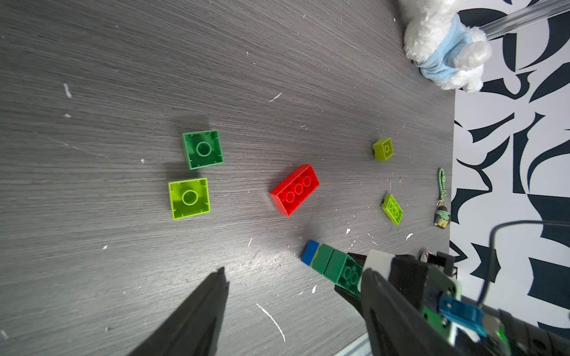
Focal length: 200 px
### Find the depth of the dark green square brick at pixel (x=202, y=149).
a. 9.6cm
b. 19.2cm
b

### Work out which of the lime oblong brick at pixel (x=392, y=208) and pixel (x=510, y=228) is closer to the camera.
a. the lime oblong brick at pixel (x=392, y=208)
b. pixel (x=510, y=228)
a

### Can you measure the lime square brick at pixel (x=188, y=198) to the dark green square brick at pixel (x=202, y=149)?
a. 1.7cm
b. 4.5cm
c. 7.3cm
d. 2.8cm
b

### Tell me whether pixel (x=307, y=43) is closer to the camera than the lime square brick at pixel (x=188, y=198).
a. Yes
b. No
b

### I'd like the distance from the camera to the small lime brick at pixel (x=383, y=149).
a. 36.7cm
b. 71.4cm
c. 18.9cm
a

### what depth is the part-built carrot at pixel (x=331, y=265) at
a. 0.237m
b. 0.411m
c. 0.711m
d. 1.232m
a

